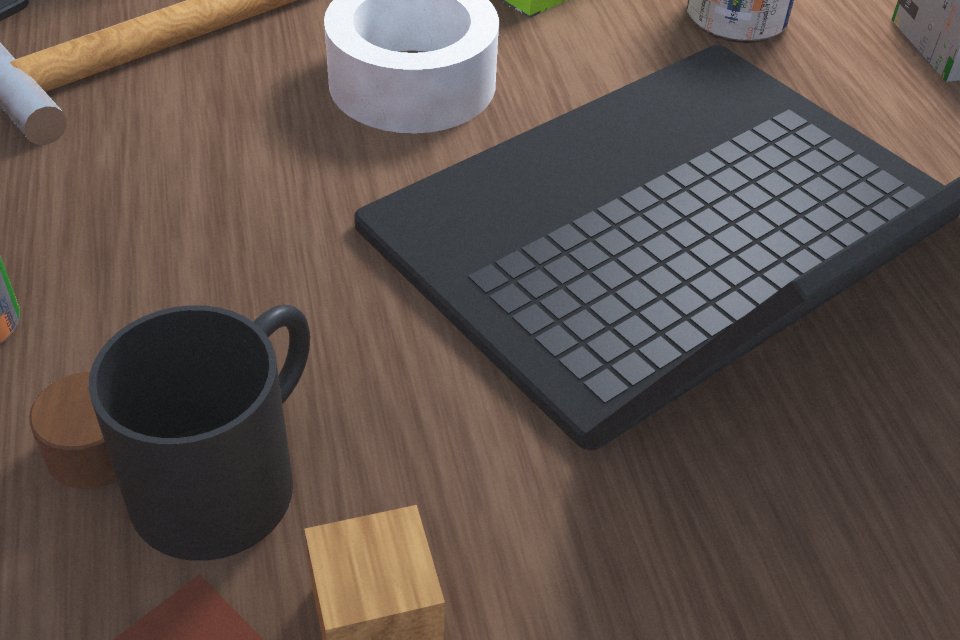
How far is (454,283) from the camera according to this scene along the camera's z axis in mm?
623

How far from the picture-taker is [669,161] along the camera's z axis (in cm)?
70.3

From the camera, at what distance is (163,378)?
52.5 cm

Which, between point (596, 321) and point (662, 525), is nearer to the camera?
point (662, 525)

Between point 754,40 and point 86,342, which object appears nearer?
point 86,342

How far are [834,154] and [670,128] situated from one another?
0.102 meters

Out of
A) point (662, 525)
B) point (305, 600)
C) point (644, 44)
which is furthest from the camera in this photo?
point (644, 44)

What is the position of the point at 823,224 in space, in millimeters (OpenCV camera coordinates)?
(199, -55, 666)

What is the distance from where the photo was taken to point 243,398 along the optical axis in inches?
21.28

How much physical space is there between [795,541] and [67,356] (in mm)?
374

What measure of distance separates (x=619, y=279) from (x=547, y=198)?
77 millimetres

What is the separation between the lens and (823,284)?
39.2 centimetres

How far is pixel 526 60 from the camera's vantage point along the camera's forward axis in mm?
794

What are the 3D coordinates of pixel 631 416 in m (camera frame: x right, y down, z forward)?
(0.067, 0.043, 0.510)

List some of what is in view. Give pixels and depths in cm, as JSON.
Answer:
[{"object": "mug", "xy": [193, 395], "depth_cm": 54.1}, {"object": "cube", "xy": [375, 578], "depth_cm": 45.6}]

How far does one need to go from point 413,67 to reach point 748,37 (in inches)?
10.24

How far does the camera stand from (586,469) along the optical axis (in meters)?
0.555

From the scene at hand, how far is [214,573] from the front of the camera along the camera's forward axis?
50.8 cm
